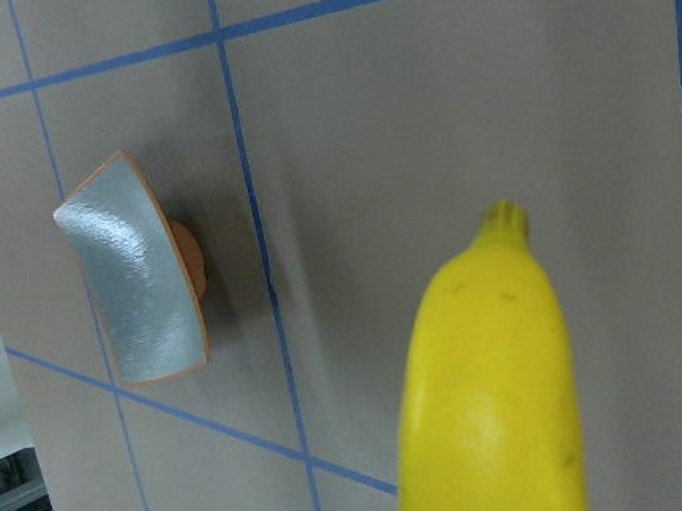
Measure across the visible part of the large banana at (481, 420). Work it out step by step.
True span ~ 3.5 cm
Edges: (401, 429), (577, 410)
Span in the image = sqrt((577 - 401)**2 + (429 - 410)**2) = 177 px
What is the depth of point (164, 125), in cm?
70.4
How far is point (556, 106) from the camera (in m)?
0.424
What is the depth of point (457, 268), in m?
0.158
